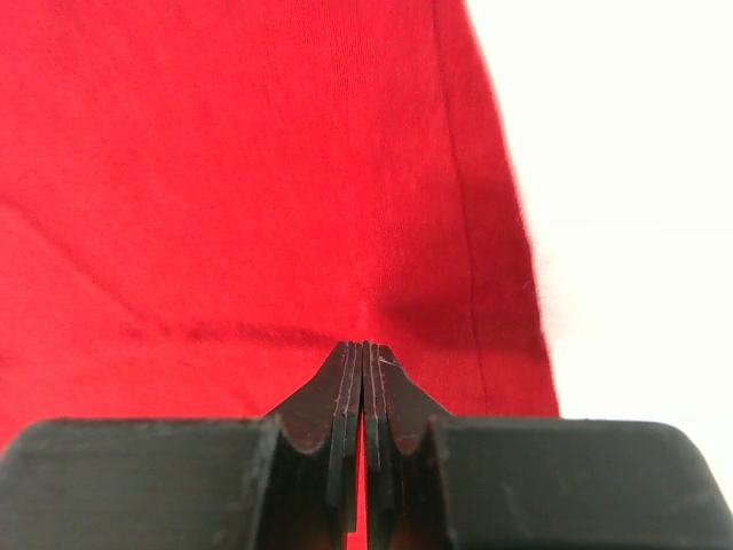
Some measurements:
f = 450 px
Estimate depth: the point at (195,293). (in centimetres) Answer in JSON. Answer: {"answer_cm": 19.0}
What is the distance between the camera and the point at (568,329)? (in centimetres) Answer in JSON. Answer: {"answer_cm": 15.1}
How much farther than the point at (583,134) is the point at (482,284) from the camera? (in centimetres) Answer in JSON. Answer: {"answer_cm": 2.6}
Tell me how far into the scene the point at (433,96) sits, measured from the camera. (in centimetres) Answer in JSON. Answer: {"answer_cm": 13.0}
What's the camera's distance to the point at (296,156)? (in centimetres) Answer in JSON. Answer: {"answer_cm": 15.0}
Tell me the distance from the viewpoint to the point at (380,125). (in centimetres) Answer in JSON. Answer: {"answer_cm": 13.7}
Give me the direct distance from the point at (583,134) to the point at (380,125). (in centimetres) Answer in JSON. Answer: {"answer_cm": 5.8}
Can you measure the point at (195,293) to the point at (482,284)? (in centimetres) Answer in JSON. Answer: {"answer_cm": 11.8}
